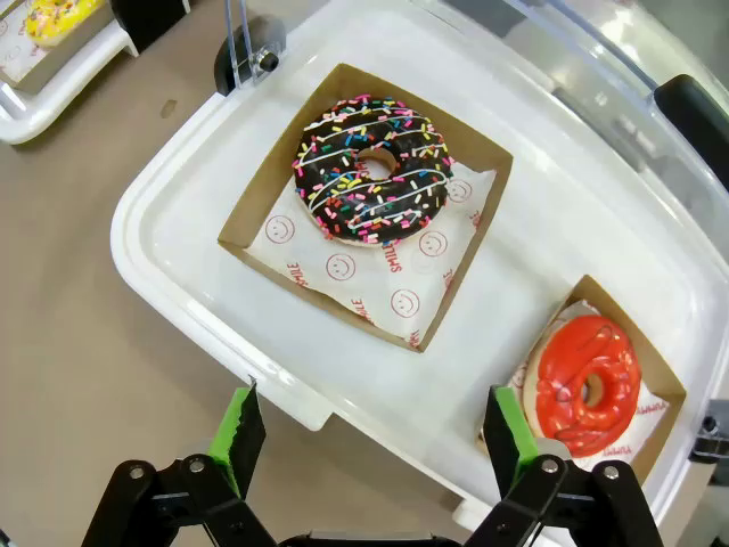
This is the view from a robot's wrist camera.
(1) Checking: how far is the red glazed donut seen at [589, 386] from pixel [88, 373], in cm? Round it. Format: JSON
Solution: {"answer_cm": 33}
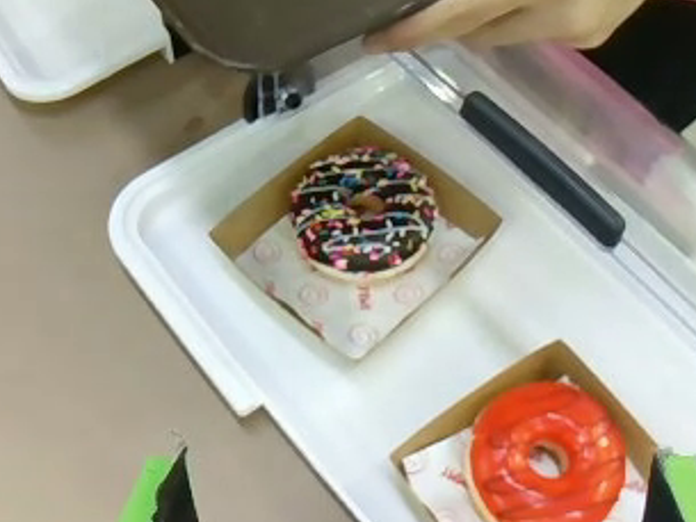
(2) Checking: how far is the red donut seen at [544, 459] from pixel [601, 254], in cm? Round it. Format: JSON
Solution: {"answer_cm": 17}
